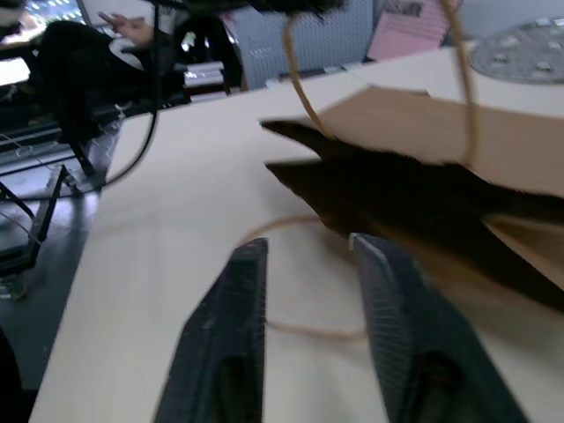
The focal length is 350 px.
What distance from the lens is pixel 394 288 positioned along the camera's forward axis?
0.07 meters

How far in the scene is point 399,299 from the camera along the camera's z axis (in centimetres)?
6.5

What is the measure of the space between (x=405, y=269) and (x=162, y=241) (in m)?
0.26

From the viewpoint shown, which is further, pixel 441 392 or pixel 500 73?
pixel 500 73

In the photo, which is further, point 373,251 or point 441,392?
point 373,251

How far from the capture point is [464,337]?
0.06 meters

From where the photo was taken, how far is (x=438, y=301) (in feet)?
0.21

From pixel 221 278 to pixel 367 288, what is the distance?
35 millimetres

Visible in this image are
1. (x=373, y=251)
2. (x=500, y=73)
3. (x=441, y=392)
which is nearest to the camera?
(x=441, y=392)

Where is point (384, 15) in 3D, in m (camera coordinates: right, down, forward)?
(0.310, -0.564, 0.995)

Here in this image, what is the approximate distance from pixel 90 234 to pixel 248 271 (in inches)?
11.79

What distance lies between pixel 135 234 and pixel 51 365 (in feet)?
0.40

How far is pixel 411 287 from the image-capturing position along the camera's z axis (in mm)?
68

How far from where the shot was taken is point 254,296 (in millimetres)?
69

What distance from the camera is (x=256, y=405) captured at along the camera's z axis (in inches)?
2.57

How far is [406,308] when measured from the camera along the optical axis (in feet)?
0.21

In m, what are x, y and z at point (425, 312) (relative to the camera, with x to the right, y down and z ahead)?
(0.027, 0.019, 0.063)

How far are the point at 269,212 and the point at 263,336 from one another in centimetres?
23.2

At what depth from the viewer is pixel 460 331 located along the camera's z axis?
0.200 ft

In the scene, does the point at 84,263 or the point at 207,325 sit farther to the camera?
the point at 84,263

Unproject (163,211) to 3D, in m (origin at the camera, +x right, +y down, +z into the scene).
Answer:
(-0.109, 0.000, 0.333)

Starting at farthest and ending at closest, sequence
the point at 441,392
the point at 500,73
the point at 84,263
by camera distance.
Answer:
the point at 500,73 → the point at 84,263 → the point at 441,392

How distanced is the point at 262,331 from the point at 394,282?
0.03 m
